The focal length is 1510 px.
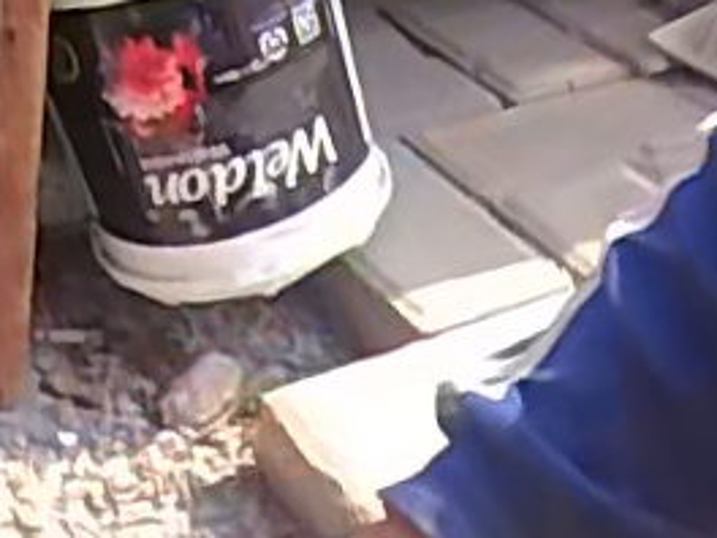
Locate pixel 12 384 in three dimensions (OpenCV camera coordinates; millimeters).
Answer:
(-195, 65, 850)

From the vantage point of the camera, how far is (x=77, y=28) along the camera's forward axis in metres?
0.753

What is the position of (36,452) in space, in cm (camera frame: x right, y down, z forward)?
(-17.3, 9.8, 81.6)

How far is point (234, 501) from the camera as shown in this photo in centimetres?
78.6

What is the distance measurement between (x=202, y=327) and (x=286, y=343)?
0.052m

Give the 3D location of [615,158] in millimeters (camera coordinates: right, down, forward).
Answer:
(174, -75, 1027)

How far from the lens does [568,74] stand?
1.126m

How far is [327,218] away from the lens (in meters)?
0.840

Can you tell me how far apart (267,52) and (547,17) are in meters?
0.477

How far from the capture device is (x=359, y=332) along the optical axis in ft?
3.016

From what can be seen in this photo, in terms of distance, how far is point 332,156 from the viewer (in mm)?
833

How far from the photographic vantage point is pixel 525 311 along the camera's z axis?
0.852m

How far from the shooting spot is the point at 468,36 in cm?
113.0

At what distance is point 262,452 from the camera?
32.16 inches

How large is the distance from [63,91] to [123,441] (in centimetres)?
19.5
